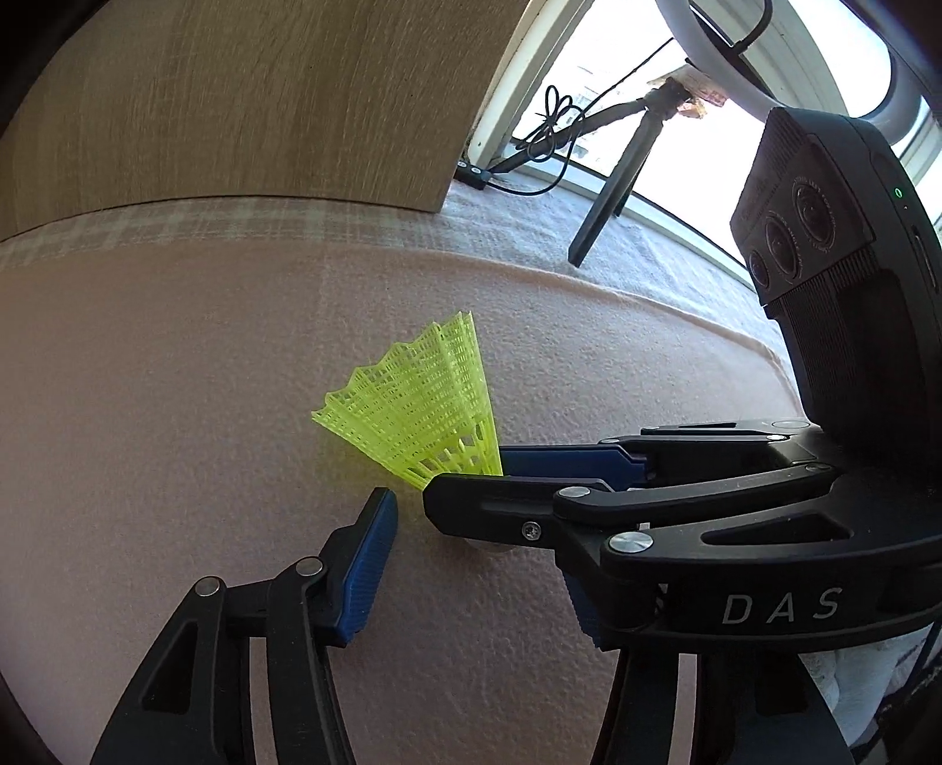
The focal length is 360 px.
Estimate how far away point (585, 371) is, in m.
0.196
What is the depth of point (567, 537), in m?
0.072
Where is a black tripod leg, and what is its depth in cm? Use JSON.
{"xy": [600, 205], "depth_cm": 23.8}
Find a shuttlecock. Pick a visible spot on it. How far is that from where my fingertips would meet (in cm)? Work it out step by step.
Where the fingertips would meet: pixel (472, 496), depth ≈ 13.1 cm
Shuttlecock: pixel (418, 405), depth ≈ 11.5 cm
Forward = object depth - fingertip depth = 11.5 - 13.1 = -1.6 cm
Right of the fingertips ≈ -1.7 cm
Down from the fingertips ≈ -3.4 cm
Straight-line distance = √(forward² + right² + down²) = √((-1.6)² + (-1.7)² + (-3.4)²) = 4.1 cm
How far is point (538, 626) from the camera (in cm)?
11.8
